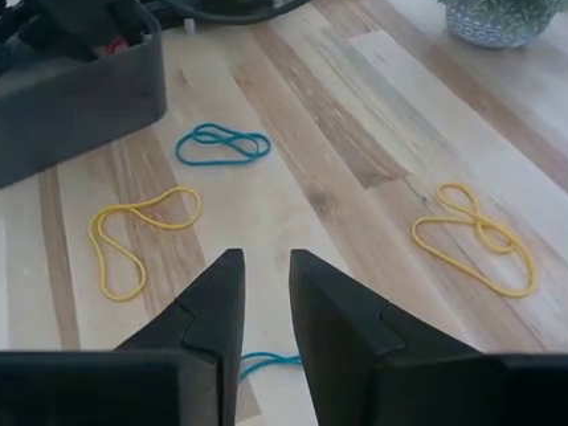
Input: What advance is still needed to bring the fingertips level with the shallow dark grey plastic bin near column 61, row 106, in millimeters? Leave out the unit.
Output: 231
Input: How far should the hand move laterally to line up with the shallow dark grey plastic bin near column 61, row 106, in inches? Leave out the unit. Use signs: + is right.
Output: -5.3
